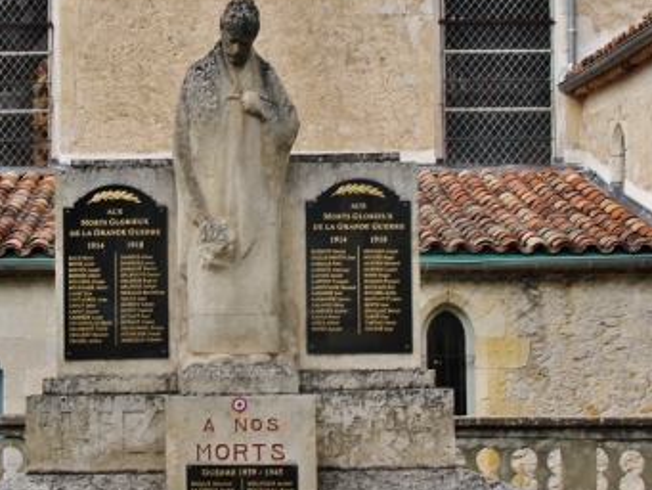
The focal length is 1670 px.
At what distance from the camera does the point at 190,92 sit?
36.0 feet

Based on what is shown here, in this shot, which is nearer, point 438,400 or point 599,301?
point 438,400

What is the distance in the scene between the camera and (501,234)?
18602 mm

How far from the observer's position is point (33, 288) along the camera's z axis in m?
18.6

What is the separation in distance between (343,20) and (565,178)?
3436mm

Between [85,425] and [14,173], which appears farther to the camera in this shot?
[14,173]

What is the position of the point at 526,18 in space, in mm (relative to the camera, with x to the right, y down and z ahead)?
(2588, -2932, 21863)

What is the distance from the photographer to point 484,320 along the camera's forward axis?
18673mm

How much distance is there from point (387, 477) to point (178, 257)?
196cm

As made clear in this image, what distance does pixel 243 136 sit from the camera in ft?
35.5

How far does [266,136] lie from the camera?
35.6 ft

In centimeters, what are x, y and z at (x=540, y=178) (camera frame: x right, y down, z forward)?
(266, -82, 2108)

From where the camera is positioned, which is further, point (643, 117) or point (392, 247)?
point (643, 117)

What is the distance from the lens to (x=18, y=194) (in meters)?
20.2

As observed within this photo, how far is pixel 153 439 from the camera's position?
10.7 m

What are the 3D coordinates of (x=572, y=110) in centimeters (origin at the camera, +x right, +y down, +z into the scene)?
(314, -172, 2167)

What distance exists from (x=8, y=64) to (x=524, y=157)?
22.3ft

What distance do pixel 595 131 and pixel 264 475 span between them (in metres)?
11.9

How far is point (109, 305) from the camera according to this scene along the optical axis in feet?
35.9

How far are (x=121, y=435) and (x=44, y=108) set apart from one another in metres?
11.4

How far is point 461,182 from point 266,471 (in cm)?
1096
